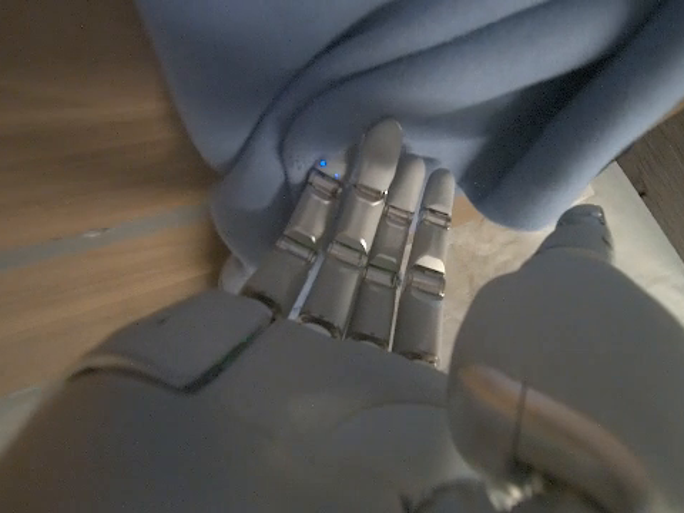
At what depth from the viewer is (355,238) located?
0.380 ft

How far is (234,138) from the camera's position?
12.1 centimetres

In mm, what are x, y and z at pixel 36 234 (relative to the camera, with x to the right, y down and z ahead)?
(-130, -8, 161)

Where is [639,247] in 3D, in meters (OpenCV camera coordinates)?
(0.638, -0.019, 0.592)

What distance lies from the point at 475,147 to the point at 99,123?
0.144 meters

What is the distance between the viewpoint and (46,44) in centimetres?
9.3

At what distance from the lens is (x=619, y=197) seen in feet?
2.078

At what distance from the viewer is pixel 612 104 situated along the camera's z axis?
10.7 centimetres

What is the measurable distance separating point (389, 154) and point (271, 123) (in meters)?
0.042

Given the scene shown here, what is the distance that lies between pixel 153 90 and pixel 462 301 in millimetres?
482

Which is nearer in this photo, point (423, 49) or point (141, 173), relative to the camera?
point (423, 49)

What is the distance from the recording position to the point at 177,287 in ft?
0.935

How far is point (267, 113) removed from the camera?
0.377 ft

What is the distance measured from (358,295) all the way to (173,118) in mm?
89

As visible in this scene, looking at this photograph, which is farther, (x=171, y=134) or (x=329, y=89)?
(x=171, y=134)

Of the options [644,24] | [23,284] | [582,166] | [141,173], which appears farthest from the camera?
[23,284]

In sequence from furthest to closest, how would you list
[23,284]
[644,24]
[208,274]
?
[208,274] > [23,284] > [644,24]

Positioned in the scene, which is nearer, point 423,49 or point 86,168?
point 423,49

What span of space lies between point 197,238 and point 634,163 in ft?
6.582

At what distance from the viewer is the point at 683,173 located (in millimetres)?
1244

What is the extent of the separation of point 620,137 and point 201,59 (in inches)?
5.86

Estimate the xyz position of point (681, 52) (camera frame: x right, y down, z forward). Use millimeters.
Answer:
(111, -62, 90)

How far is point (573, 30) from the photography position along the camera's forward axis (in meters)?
0.096
